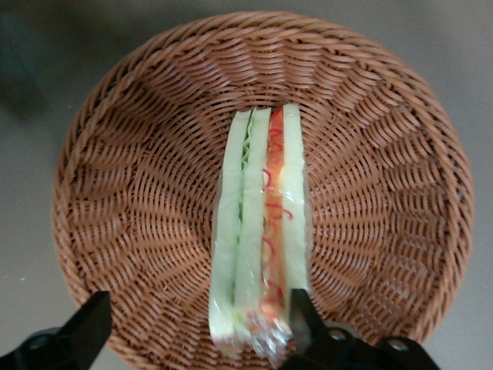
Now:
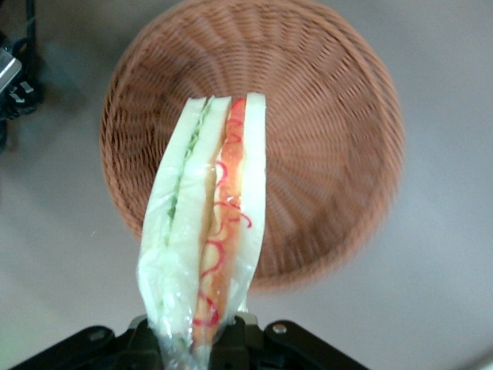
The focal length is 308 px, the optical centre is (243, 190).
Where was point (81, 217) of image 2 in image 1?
[5, 256]
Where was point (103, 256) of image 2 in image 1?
[27, 311]
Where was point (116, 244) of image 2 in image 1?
[50, 299]
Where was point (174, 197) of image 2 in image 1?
moved
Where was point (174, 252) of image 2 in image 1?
moved
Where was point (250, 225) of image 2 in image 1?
moved
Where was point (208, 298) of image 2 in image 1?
moved
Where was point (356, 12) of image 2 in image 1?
[426, 83]
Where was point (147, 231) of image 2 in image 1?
moved
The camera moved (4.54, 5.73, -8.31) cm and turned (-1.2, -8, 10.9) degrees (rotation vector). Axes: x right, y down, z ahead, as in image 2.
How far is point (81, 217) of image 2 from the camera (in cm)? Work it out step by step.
In image 1: (5, 256)
Lens distortion: small
With the camera's turn undone = (5, 256) rotated by (1.2, 8, -10.9) degrees = (82, 280)
Shift in y = 280 - 217 = 63 px
Pixels from centre = 280 - 190 = 90 px
Depth = (focal length * move down - pixels from centre * move ahead) / shift = (308 * 5.73 - 90 * (-8.31)) / 63 = (1764.84 - (-747.9)) / 63 = 2512.74 / 63 = 39.9 cm
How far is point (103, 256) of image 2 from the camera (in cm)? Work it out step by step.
In image 1: (27, 311)
Lens distortion: small
With the camera's turn undone = (27, 311) rotated by (1.2, 8, -10.9) degrees = (110, 326)
Shift in y = 326 - 256 = 70 px
Pixels from centre = 326 - 190 = 136 px
Depth = (focal length * move down - pixels from centre * move ahead) / shift = (308 * 5.73 - 136 * (-8.31)) / 70 = (1764.84 - (-1130.16)) / 70 = 2895 / 70 = 41.4 cm
